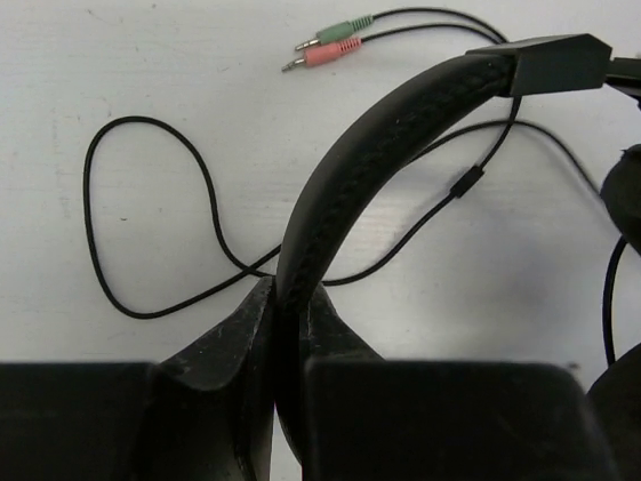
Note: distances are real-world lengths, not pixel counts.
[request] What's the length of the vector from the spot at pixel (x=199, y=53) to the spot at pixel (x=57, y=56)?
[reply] 8.3 centimetres.
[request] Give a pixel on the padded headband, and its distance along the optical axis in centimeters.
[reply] (x=375, y=144), 10.4 centimetres
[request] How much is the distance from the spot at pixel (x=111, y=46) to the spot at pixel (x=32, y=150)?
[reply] 7.6 centimetres.
